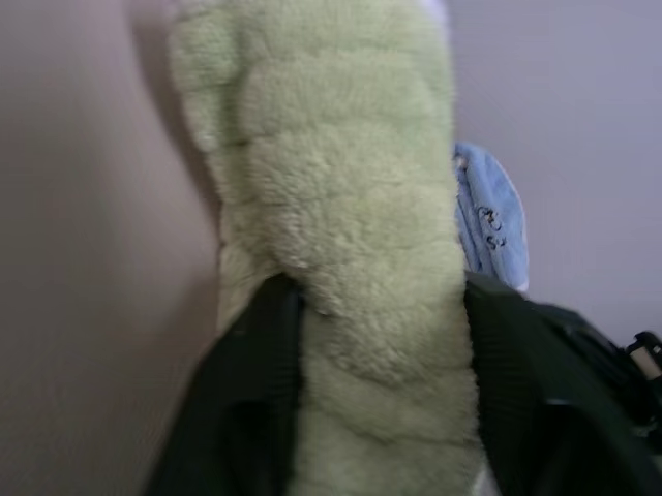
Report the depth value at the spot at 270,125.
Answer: 0.078 m
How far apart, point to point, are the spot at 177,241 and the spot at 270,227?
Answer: 0.026 m
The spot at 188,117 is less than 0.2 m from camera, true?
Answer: yes
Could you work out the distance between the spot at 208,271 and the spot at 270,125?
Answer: 0.041 m
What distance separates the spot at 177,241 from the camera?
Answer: 0.094 m
